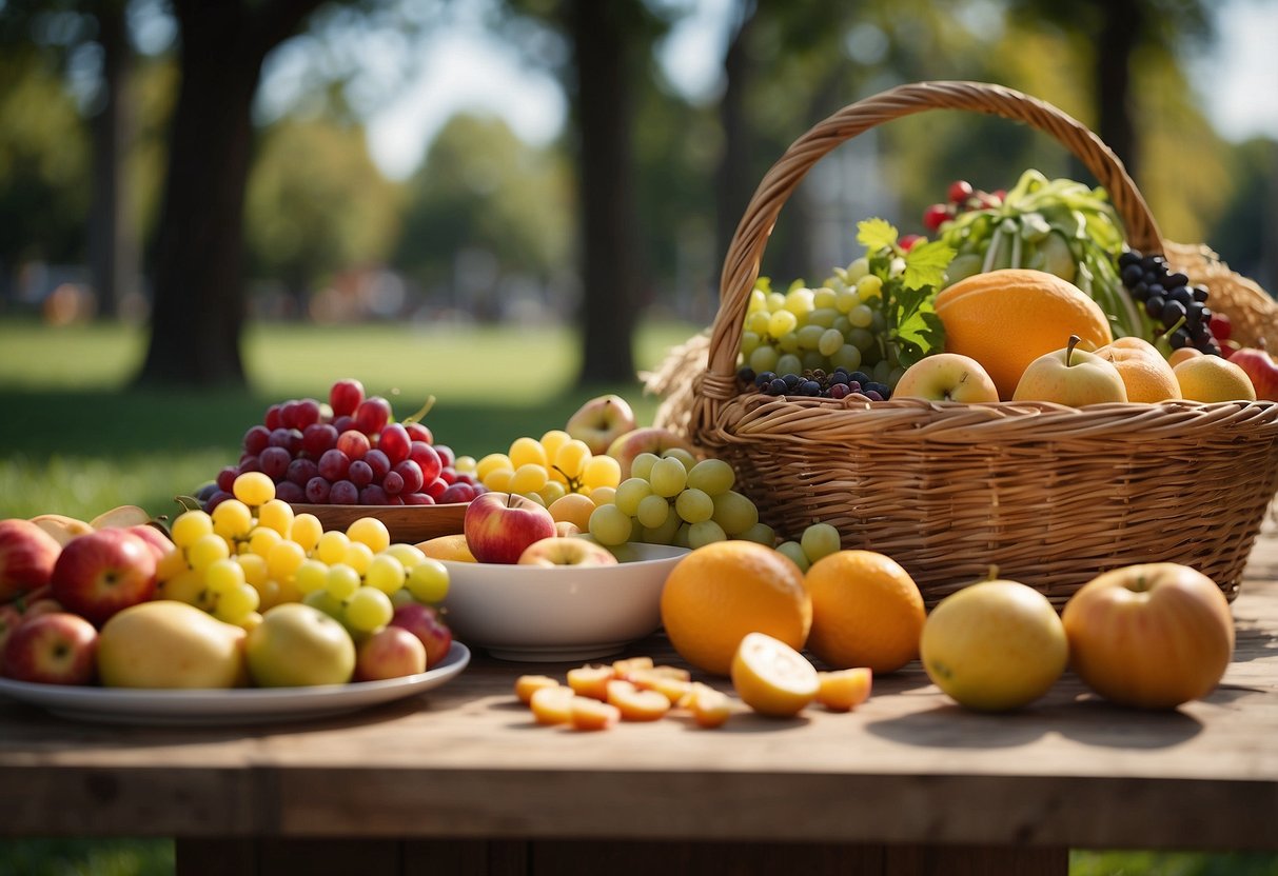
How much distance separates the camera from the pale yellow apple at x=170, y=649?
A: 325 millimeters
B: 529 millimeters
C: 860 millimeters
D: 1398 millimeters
C
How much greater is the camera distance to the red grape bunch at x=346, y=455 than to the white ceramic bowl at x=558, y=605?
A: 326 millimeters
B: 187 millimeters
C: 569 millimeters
B
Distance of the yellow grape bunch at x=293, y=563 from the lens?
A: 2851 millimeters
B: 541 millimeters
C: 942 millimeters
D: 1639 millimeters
C
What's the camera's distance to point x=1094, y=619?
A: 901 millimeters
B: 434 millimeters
A
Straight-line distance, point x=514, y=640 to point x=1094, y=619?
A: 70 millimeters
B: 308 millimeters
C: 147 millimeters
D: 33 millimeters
B
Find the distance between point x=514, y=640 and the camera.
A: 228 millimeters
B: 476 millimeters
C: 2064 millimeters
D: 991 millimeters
D
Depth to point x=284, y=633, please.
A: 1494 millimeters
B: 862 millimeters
B
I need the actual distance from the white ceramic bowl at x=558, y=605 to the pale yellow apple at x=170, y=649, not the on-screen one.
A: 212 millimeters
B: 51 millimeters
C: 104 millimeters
A
